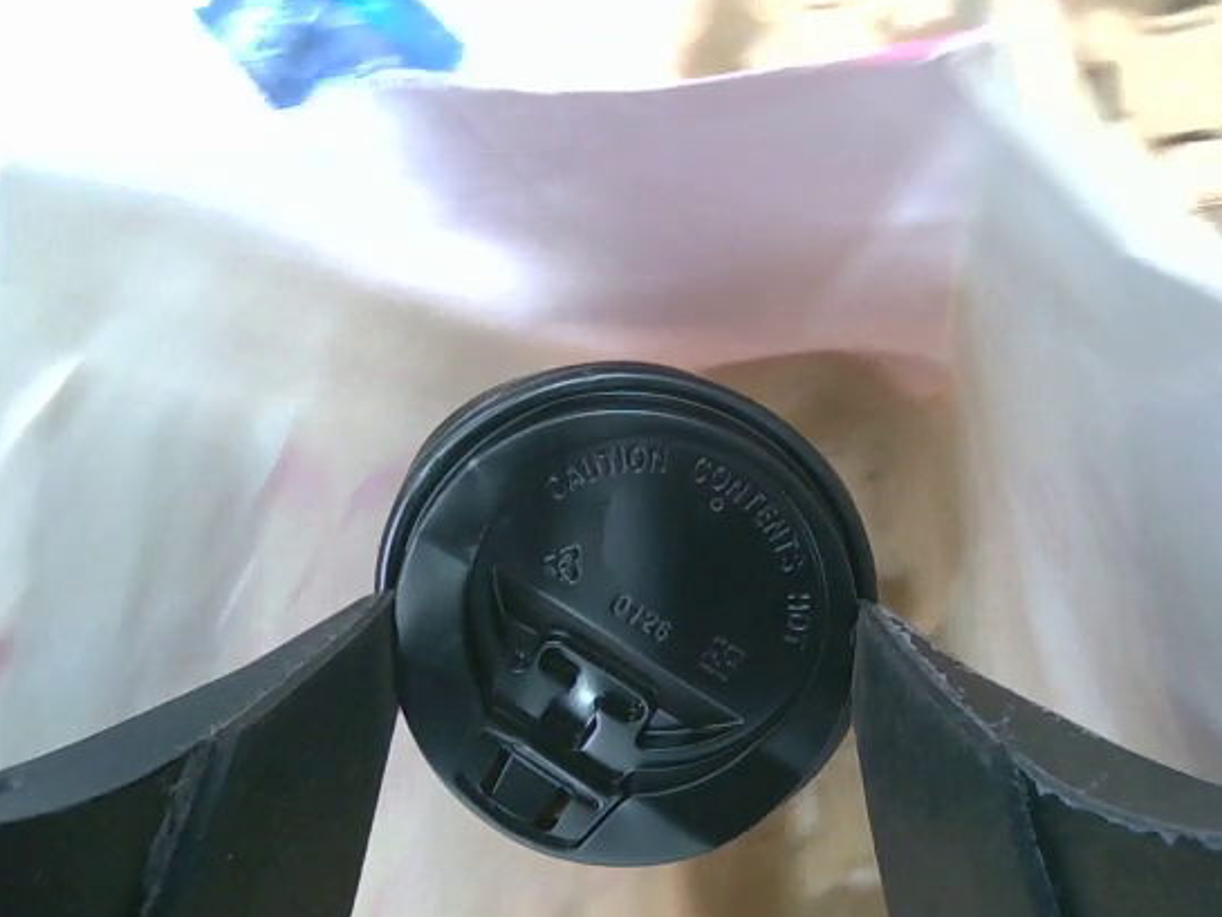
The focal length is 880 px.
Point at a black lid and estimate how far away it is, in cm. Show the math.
Pixel: (626, 563)
Edge pixels: (569, 856), (668, 370)
Span in the image = √((668 - 569)² + (856 - 370)²) = 496 px
Real span ≈ 8.7 cm
Distance = focal length × real span / span in the image = 880 × 8.7 / 496 = 15.4 cm
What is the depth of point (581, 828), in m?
0.15
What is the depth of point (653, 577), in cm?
15.3
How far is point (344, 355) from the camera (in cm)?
34.5
